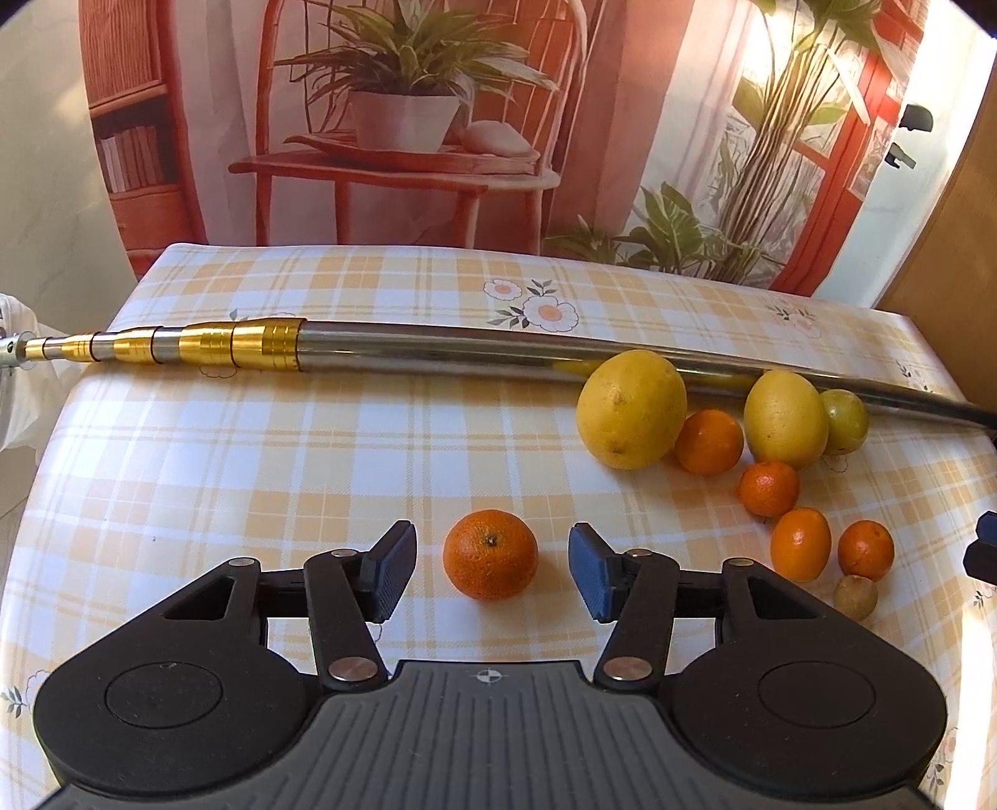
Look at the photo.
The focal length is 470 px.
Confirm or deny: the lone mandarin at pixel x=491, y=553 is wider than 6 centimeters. no
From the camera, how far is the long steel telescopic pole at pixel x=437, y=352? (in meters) 0.243
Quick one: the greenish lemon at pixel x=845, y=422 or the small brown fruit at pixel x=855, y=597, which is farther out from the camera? greenish lemon
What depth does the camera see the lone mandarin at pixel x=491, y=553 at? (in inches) 6.7
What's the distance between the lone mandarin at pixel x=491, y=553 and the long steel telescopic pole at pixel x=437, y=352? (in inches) 4.6
